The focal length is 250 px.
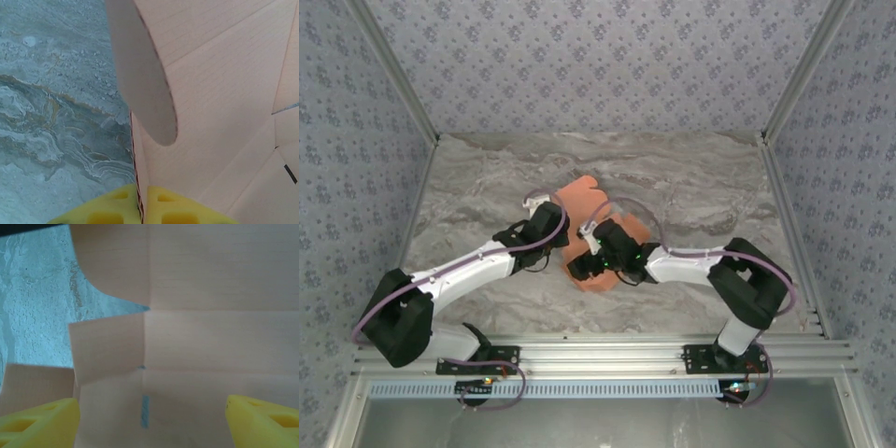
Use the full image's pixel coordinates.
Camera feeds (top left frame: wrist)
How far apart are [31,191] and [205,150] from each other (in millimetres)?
129

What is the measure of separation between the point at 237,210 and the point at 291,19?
0.151m

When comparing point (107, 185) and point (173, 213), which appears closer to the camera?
point (173, 213)

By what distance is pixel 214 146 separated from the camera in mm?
157

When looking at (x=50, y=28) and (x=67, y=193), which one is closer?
(x=67, y=193)

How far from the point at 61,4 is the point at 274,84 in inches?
7.71

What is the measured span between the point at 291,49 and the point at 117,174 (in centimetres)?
16.1

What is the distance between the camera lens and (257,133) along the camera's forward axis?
20.7cm

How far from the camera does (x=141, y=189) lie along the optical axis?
0.079 meters

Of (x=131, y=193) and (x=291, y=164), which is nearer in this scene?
(x=131, y=193)

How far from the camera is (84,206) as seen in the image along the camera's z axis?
0.236 feet

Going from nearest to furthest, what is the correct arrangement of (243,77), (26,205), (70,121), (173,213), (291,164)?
(173,213), (243,77), (26,205), (70,121), (291,164)

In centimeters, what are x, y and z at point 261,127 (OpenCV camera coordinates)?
(9.3, 1.3, 20.8)

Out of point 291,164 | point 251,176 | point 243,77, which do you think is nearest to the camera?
point 243,77

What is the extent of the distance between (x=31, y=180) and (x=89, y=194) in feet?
0.145

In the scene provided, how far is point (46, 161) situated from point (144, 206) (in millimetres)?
136

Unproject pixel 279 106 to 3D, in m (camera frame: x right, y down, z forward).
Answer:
(0.110, -0.005, 0.210)

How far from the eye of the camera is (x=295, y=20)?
16.7 centimetres

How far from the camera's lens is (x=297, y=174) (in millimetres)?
250

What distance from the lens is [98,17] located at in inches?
8.93

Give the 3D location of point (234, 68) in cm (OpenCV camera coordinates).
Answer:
(4.7, -2.4, 13.8)

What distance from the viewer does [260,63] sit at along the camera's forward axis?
159 millimetres

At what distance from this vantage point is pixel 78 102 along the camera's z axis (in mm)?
202
